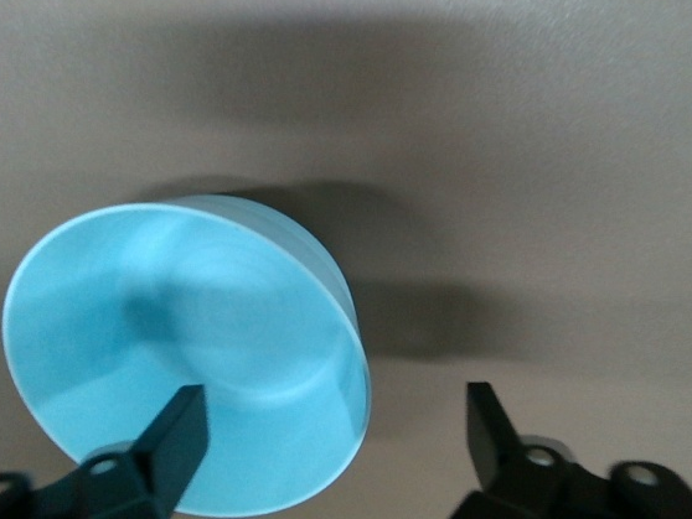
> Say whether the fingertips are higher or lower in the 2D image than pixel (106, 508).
higher
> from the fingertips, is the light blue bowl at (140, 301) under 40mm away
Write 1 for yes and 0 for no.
0
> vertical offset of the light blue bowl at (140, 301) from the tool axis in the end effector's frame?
24mm up
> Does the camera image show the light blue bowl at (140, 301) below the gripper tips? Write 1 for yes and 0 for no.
0
